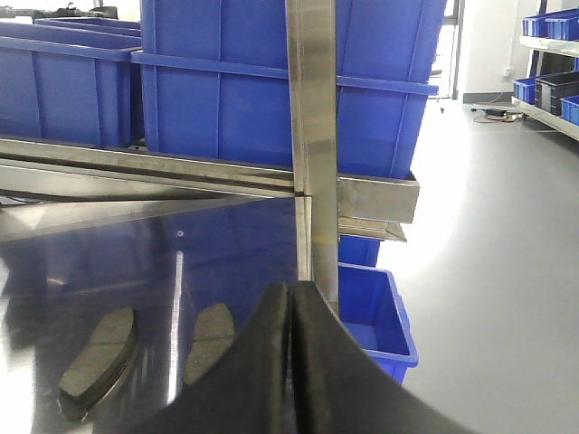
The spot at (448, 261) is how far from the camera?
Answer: approximately 6.8ft
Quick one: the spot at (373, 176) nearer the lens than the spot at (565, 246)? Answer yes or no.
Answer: yes
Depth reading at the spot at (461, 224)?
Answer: approximately 8.0ft
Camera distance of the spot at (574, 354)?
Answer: approximately 4.9ft
